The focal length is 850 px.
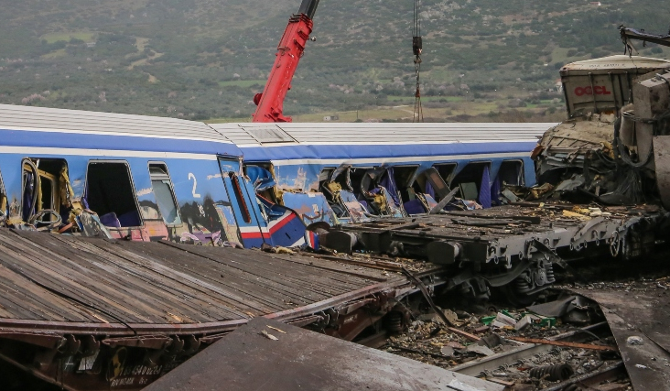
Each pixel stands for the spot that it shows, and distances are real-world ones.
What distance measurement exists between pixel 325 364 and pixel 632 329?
4343mm

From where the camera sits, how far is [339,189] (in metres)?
15.4

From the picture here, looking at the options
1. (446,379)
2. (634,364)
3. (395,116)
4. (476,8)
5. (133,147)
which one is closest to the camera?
(446,379)

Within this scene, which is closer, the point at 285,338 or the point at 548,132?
the point at 285,338

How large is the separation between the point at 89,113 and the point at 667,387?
837 cm

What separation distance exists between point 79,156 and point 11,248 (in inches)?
168

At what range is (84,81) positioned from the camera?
4968 centimetres

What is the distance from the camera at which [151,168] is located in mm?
11940

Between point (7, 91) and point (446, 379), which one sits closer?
point (446, 379)

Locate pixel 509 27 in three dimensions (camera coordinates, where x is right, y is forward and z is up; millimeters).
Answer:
(12752, 62492, 12268)

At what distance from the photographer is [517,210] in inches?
550

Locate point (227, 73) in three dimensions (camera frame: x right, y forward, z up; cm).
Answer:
(-745, 5856, 844)

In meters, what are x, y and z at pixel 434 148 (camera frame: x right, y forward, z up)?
(2.03, 17.45, 0.96)

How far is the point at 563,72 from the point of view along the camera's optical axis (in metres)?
17.1

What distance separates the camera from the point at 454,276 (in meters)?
10.9

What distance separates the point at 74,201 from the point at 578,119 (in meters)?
10.2

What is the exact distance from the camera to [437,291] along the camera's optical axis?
1079 cm

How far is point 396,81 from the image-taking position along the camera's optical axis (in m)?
54.7

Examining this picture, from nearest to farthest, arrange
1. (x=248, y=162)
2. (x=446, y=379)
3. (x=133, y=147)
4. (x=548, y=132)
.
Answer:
(x=446, y=379), (x=133, y=147), (x=248, y=162), (x=548, y=132)

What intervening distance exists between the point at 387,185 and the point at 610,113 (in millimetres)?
4507

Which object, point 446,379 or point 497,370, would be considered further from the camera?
point 497,370

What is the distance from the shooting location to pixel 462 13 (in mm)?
65968

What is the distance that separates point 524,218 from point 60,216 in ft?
21.6
